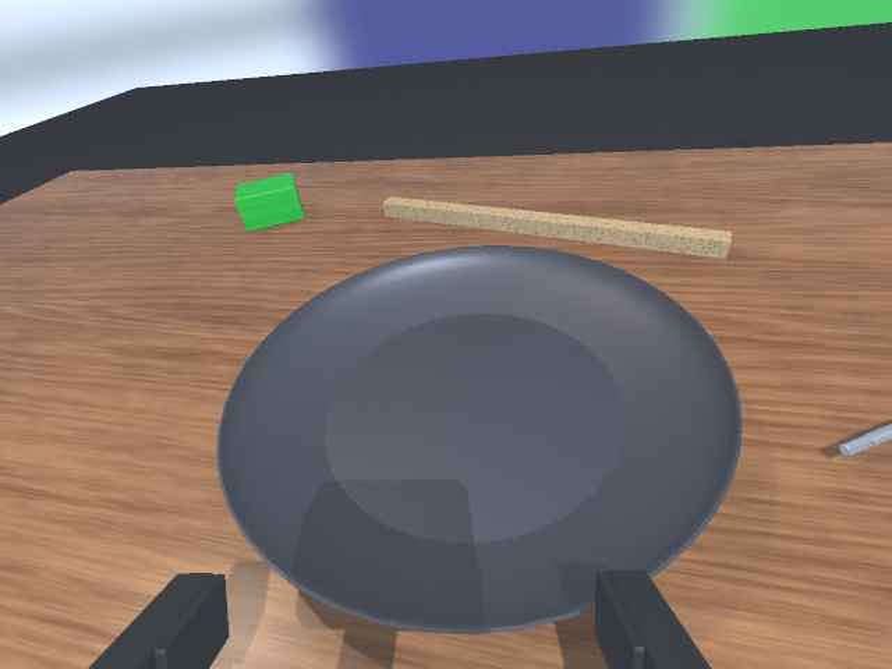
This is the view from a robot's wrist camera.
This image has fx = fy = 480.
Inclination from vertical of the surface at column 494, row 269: 56°
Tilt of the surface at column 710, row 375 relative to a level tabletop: 45°
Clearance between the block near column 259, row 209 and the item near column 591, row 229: 7.0 centimeters
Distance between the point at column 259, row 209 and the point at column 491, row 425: 28.3 centimeters
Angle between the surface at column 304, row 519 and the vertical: 64°
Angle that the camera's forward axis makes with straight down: 51°
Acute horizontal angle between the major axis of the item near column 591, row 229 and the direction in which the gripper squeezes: 27°
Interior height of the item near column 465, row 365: 2.2 centimeters
